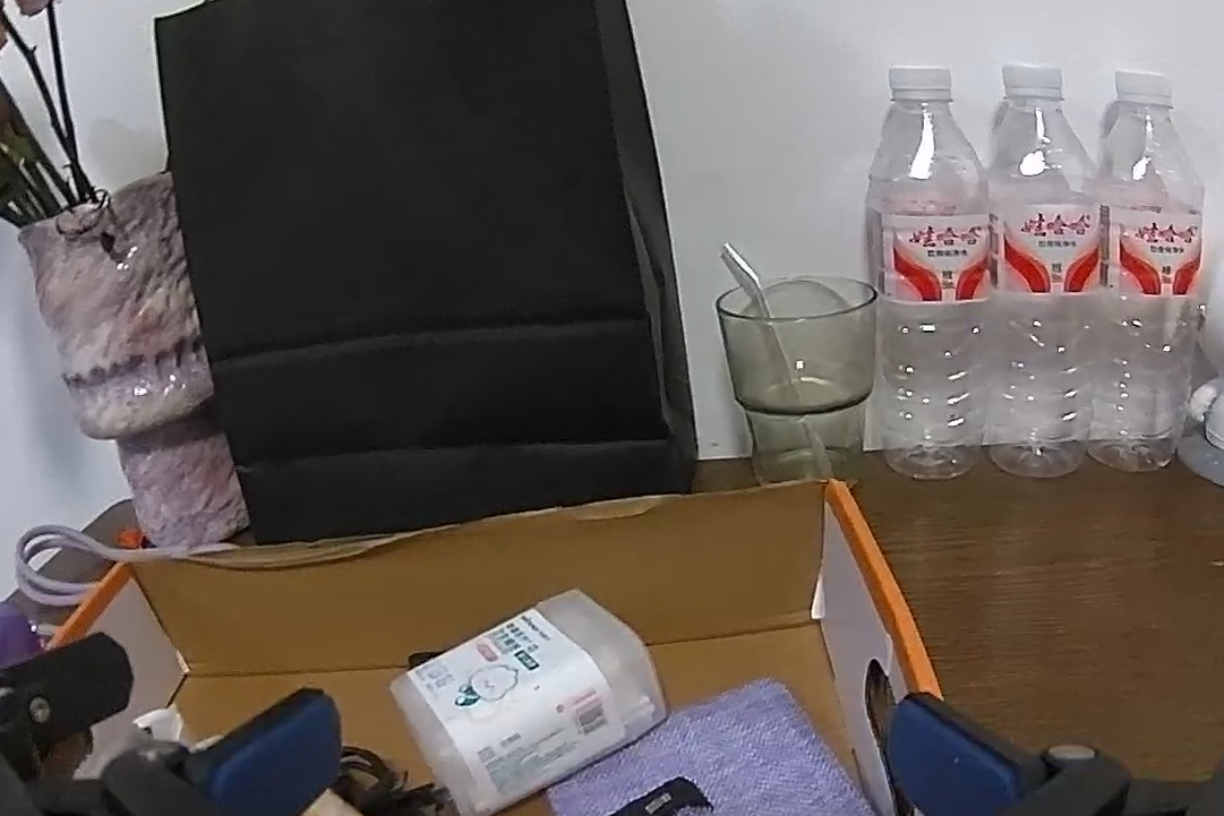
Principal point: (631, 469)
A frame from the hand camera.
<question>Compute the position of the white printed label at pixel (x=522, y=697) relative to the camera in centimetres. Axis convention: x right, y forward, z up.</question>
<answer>(-3.2, 27.1, -6.5)</answer>
